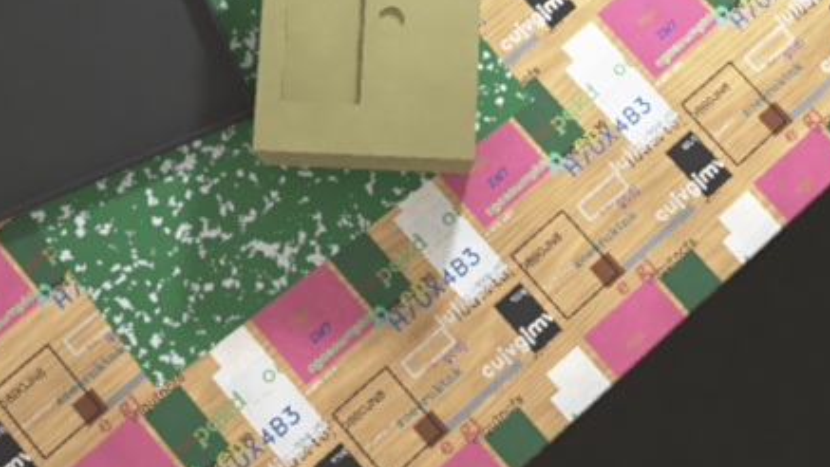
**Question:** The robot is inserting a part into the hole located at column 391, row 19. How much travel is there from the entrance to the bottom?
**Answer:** Approx. 0.3 centimeters.

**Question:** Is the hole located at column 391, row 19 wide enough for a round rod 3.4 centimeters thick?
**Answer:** No.

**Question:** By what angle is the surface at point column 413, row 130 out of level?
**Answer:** Approx. 0 degrees.

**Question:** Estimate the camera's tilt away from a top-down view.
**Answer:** Approx. 5 degrees.

